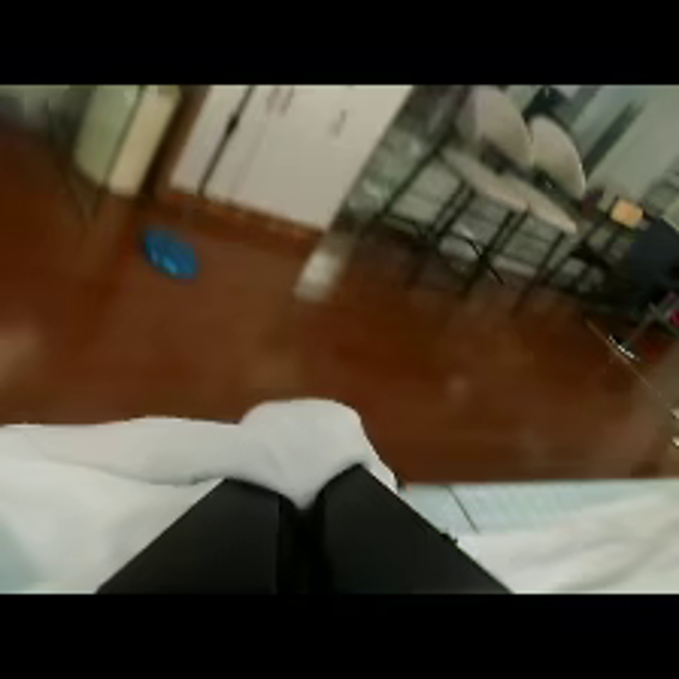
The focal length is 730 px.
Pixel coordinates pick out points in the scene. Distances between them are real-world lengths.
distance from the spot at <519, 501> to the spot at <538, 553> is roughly 13 cm
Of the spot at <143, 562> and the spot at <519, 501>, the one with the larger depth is the spot at <519, 501>.
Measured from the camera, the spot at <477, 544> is 111 cm away.
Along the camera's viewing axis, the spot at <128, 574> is 10 cm out.
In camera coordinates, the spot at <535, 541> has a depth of 120 cm.
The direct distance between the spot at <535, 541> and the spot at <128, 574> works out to 120 cm.
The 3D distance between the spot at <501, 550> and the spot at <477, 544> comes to 5 cm.
